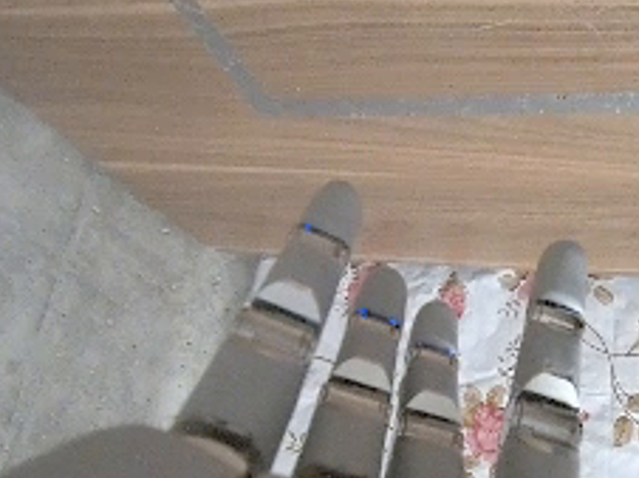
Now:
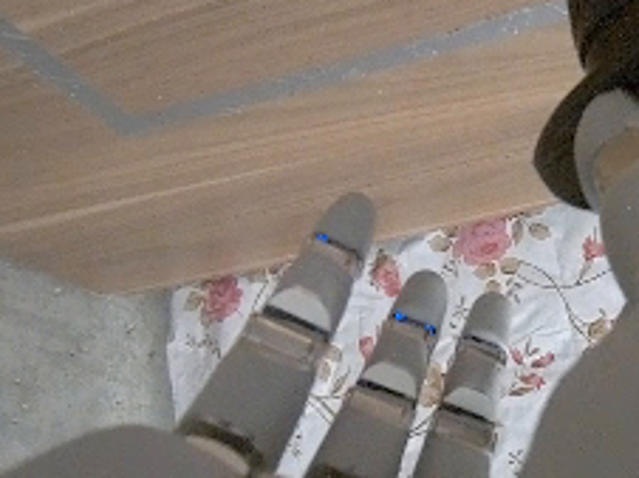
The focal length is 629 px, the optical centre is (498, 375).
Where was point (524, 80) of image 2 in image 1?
[615, 155]
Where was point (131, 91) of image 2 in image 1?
[275, 78]
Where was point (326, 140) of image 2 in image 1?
[429, 161]
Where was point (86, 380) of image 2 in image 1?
[166, 315]
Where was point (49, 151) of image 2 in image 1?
[194, 110]
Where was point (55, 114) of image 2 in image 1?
[207, 81]
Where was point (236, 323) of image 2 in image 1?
hidden
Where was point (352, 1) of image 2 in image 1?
[479, 49]
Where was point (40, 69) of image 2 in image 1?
[207, 41]
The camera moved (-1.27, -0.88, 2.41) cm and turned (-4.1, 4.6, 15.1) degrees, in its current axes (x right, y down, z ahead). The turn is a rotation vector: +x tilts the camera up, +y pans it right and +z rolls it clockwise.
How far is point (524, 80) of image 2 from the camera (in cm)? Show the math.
Same point in image 1: (615, 155)
Lens distortion: small, but non-square pixels can throw off triangulation
Depth ~ 43.5 cm
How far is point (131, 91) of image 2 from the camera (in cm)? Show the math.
Same point in image 1: (275, 78)
Lens distortion: small, but non-square pixels can throw off triangulation
Depth ~ 39.0 cm
